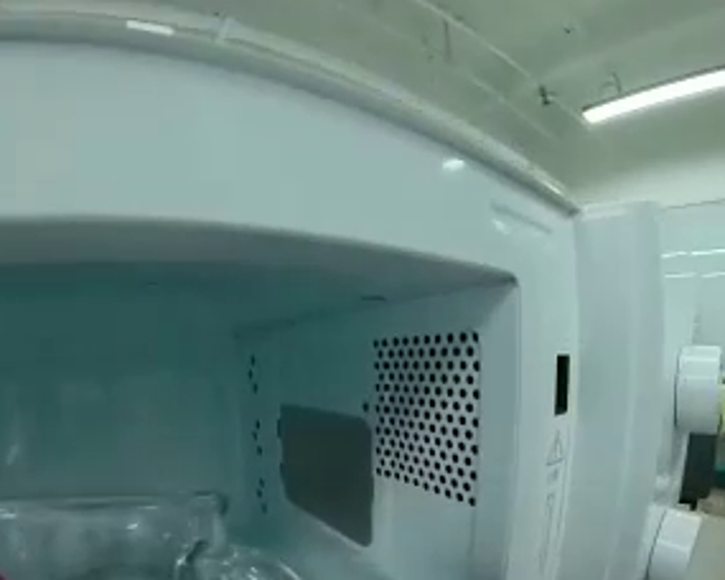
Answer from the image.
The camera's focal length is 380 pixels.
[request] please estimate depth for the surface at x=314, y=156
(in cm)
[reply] 9.0
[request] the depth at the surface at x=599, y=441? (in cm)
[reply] 13.1
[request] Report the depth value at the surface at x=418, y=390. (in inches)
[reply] 5.9
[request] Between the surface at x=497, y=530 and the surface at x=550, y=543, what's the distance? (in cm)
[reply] 3.3
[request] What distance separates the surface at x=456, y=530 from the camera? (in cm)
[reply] 12.6
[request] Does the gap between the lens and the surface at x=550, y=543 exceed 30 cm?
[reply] no
